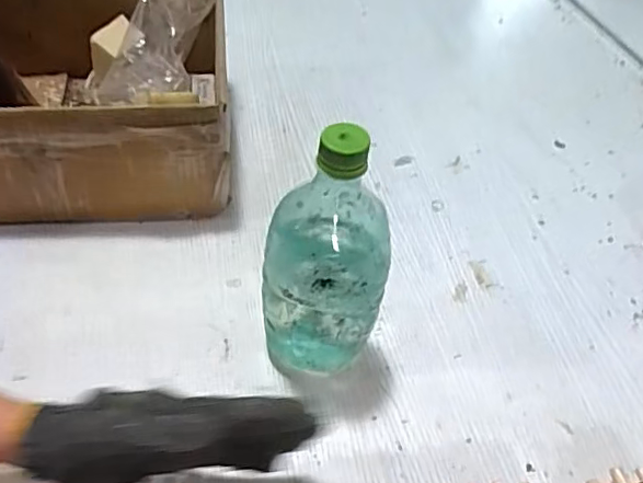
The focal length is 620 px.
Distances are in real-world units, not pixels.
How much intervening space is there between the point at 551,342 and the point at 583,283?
0.287 feet

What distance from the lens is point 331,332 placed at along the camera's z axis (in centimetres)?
47.5

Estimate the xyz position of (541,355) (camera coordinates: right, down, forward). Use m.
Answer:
(0.182, 0.098, 0.540)

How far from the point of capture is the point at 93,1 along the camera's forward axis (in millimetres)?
711

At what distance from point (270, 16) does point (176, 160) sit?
1.364 feet

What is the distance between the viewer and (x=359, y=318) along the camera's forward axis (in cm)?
46.4

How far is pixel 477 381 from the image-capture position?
52.0cm

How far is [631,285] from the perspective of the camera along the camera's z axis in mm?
611

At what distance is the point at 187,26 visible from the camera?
26.70 inches

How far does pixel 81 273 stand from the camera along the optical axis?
0.548 meters

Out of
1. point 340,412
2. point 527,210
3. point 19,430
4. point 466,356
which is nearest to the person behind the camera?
point 19,430

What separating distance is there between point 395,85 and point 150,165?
0.378m

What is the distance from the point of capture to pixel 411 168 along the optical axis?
2.332ft

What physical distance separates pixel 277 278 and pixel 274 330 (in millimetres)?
74

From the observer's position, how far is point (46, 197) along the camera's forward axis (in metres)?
0.578

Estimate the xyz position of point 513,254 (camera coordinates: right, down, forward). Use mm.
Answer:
(180, 16, 623)

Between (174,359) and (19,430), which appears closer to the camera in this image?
(19,430)

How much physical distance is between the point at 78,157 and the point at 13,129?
57 millimetres

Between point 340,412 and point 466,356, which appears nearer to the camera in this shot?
point 340,412

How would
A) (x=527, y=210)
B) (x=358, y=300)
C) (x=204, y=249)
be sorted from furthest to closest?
(x=527, y=210) → (x=204, y=249) → (x=358, y=300)

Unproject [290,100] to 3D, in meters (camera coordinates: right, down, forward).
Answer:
(-0.042, -0.173, 0.806)

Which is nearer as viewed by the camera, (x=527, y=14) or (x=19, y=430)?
(x=19, y=430)

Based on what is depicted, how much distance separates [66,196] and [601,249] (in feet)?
1.712
